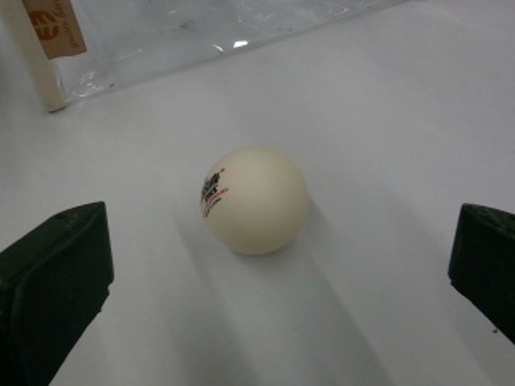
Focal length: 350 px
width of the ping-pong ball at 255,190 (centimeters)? Roughly 3.6 cm.
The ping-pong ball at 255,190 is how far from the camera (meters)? Roughly 0.113 m.
